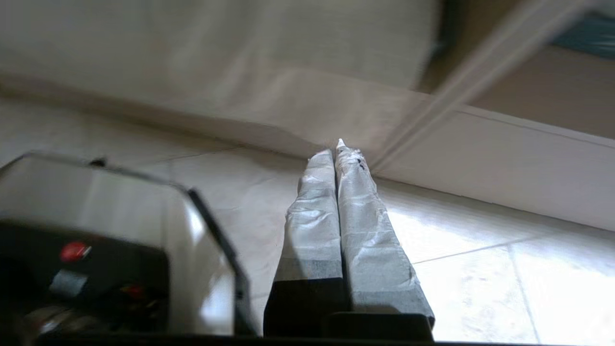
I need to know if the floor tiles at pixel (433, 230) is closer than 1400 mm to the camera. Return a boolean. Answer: true
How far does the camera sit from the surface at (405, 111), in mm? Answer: ~313 mm
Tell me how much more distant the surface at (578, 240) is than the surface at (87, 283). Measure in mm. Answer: ~314 mm
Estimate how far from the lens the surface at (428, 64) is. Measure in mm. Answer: ~259 mm
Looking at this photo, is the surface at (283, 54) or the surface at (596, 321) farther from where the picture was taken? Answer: the surface at (596, 321)
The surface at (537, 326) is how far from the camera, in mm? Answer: ~677 mm
